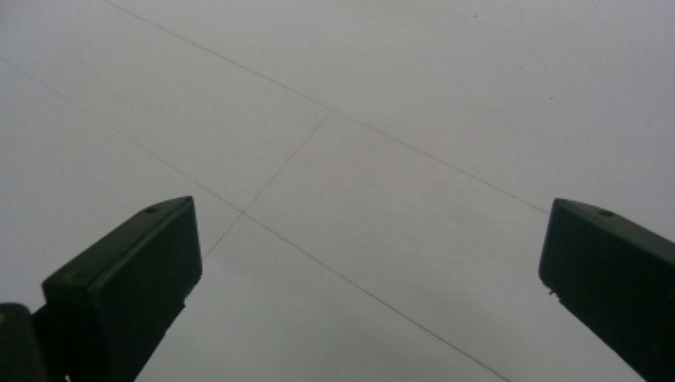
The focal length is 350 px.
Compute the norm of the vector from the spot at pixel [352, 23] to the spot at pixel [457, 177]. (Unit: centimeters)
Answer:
Approx. 16.0cm.
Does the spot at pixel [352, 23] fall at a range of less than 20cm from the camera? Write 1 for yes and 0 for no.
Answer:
0
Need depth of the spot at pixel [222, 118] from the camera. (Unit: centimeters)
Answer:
Approx. 23.4cm.
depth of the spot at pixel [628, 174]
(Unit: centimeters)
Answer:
Approx. 20.6cm.
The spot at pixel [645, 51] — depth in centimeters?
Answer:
Approx. 25.8cm.
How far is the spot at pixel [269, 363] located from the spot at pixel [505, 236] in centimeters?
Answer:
Approx. 13.9cm.
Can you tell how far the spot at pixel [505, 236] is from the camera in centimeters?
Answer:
Approx. 18.9cm.
